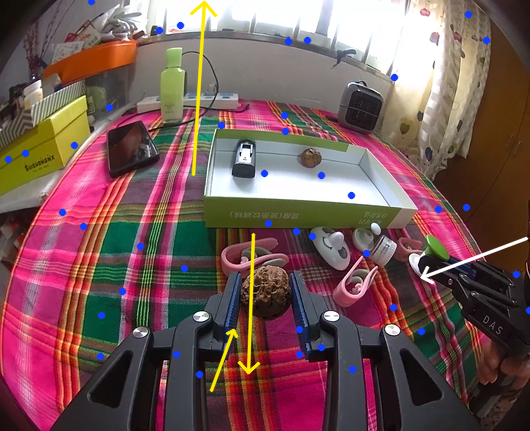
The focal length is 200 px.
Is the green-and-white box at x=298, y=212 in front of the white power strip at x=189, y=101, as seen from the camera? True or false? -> True
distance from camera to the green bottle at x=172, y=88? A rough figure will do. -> About 29 centimetres
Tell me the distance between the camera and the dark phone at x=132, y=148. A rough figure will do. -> About 24 centimetres
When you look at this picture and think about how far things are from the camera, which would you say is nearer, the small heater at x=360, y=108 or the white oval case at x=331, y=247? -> The white oval case
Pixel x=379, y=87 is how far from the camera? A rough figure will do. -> About 58 centimetres
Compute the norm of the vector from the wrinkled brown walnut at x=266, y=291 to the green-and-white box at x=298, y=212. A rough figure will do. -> About 9 centimetres
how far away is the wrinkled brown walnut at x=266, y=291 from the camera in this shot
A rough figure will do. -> About 10 centimetres
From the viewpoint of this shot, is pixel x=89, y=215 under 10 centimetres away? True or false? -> False
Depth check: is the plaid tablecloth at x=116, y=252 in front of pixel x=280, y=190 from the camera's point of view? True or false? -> True
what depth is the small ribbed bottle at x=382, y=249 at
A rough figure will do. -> About 17 centimetres
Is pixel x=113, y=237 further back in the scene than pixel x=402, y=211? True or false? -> False
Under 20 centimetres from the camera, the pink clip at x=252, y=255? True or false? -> True
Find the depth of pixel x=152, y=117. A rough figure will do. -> About 36 centimetres
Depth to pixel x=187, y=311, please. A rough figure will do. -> About 13 centimetres
